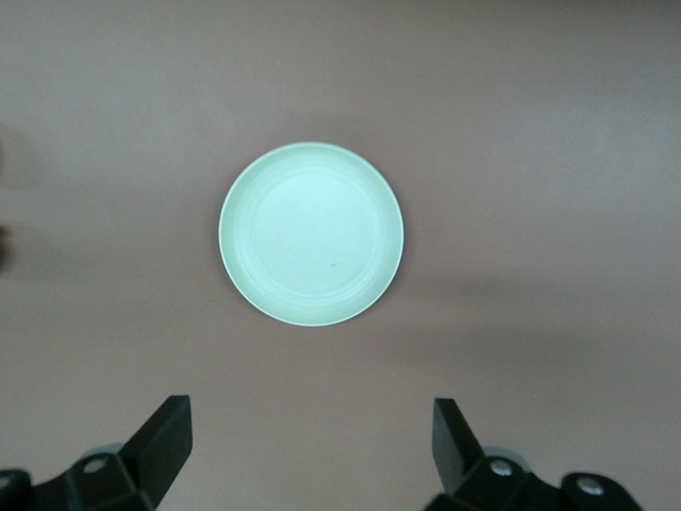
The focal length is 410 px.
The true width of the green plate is 22.5 centimeters.
